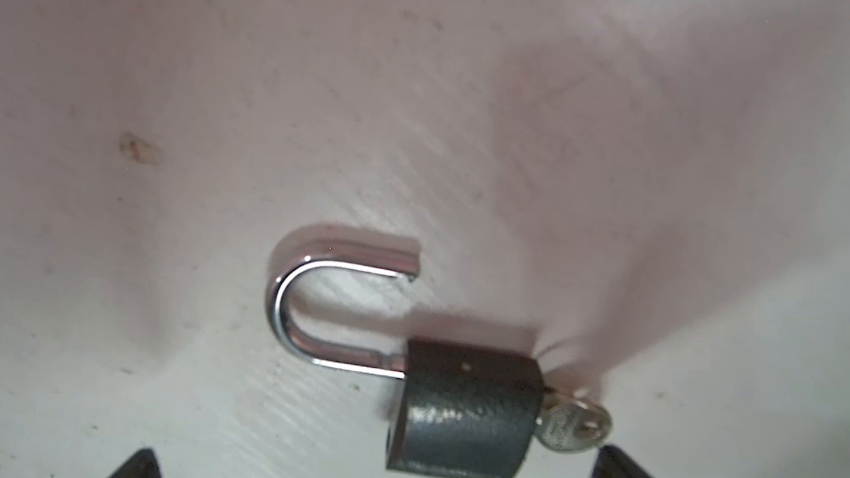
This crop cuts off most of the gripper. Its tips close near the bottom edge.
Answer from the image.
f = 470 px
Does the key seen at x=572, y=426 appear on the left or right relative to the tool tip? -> right
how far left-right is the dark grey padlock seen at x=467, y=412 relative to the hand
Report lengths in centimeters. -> right: 2.2
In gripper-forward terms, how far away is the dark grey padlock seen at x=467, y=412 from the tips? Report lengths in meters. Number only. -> 0.008
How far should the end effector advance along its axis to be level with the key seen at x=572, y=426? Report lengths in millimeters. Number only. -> 13
